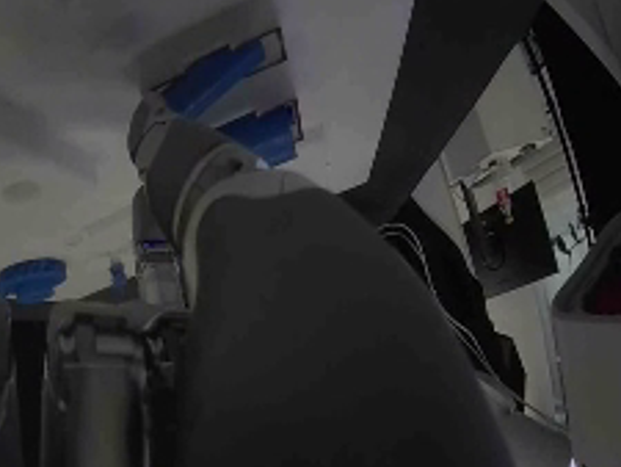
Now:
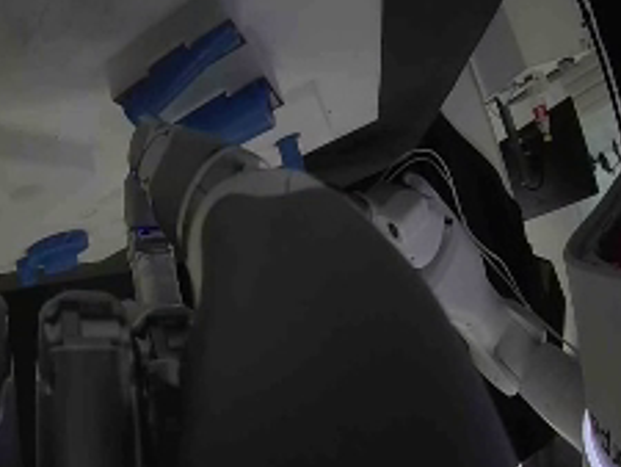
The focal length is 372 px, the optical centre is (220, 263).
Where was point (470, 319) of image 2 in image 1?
hidden
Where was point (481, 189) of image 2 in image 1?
[446, 266]
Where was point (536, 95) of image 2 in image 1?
[499, 179]
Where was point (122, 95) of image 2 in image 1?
[156, 90]
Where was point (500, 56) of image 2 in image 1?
[467, 142]
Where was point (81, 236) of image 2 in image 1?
[59, 267]
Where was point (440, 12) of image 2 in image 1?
[445, 73]
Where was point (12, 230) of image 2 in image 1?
out of view
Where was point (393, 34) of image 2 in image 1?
[401, 89]
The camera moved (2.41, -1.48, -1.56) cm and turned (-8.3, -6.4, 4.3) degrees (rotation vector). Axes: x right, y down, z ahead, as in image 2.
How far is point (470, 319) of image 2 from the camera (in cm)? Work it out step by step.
Match in image 1: hidden, so can't triangulate
Depth: about 48.3 cm
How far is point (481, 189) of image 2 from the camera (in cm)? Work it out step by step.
Match in image 1: (446, 266)
Lens distortion: too large to triangulate
Depth: about 132.0 cm
